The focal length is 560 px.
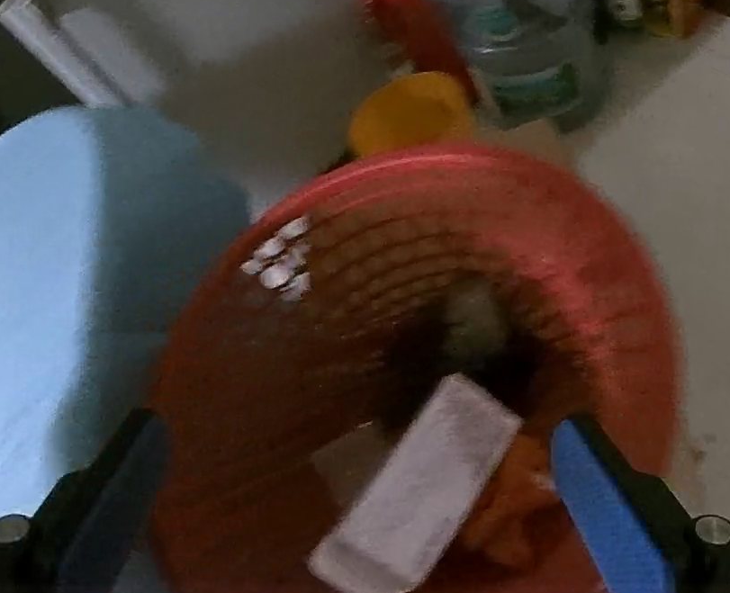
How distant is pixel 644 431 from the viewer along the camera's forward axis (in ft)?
0.54

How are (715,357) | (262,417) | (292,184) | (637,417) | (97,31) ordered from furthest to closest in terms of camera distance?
(292,184)
(97,31)
(715,357)
(262,417)
(637,417)

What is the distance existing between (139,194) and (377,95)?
0.60m

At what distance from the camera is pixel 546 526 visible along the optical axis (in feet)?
0.87

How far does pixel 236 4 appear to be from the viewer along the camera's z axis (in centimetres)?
81.6

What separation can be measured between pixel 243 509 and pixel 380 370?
0.402 ft

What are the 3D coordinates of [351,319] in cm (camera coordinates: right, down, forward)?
(-0.8, 1.4, 33.9)

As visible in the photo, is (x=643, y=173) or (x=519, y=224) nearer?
(x=519, y=224)

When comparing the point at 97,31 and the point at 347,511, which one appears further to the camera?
the point at 97,31

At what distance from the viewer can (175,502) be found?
0.771 ft

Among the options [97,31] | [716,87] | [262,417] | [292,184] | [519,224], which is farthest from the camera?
[292,184]

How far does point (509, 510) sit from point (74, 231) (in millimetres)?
291

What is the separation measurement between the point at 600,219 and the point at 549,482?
5.59 inches

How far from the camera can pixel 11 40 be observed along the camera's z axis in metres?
1.10

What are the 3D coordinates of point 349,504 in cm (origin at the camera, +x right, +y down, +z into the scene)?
(-0.8, 11.0, 27.9)

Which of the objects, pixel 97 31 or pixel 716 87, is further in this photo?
pixel 716 87

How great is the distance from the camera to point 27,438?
0.23 m

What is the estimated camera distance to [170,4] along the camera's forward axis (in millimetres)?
754

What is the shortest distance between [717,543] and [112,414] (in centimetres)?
23.7

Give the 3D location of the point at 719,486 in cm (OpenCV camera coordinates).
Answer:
(43.4, 24.0, 55.1)

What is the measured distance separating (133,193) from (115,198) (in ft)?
0.04

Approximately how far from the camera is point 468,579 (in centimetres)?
26.1

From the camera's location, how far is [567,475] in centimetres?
10.9
